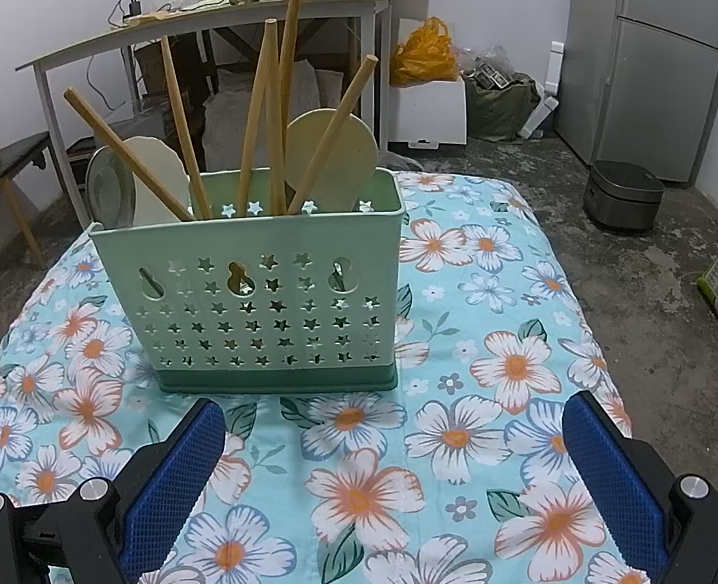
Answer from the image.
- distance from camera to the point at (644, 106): 1.40m.
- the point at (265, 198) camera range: 0.27m.
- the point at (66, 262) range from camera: 0.43m.
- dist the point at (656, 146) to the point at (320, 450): 2.02m.
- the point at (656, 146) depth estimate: 1.51m.
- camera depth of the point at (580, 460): 0.09m.
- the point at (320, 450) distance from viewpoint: 0.26m.
